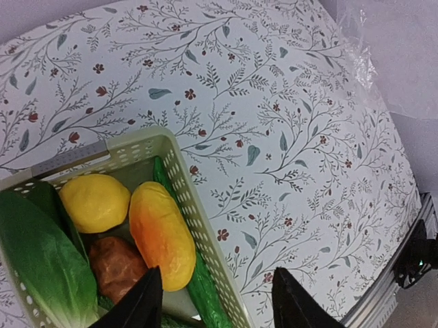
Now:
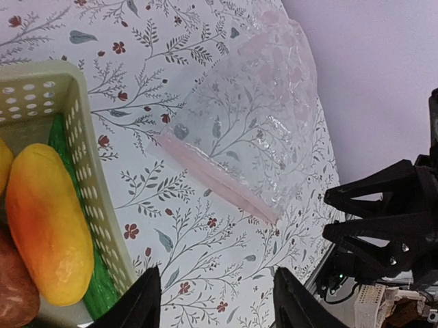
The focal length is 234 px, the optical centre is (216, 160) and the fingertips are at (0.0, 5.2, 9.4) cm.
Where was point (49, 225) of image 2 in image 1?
[164, 234]
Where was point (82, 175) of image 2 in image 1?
[183, 198]
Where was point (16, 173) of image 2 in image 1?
[136, 204]
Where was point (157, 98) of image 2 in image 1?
[230, 128]
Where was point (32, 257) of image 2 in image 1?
[153, 257]
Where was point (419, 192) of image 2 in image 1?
out of view
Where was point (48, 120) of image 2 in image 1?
[150, 161]
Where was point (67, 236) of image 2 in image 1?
[177, 240]
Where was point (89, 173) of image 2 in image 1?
[188, 197]
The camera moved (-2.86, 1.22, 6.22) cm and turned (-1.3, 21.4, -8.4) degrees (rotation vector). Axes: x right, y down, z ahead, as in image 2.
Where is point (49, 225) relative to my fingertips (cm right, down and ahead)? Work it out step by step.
Same point in image 1: (164, 234)
Lens distortion: too large to triangulate
Estimated depth ≈ 11.4 cm
Right of the camera ≈ -10.2 cm
Down from the camera ≈ 3.9 cm
Offset = (right, down, depth) − fingertips = (-10.2, 3.9, 11.4) − (0.0, 5.2, 9.4) = (-10.2, -1.3, 2.0) cm
Between the fingers? no
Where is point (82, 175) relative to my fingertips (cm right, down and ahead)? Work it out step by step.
Same point in image 1: (183, 198)
Lens distortion: too large to triangulate
Estimated depth ≈ 15.4 cm
Right of the camera ≈ -10.0 cm
Down from the camera ≈ 1.1 cm
Offset = (right, down, depth) − fingertips = (-10.0, 1.1, 15.4) − (0.0, 5.2, 9.4) = (-10.0, -4.1, 6.0) cm
Between the fingers? no
